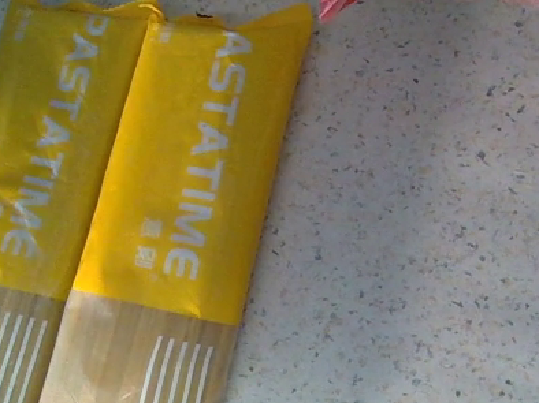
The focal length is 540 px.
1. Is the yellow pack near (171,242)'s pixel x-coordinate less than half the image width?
yes
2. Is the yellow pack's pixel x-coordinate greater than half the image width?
no
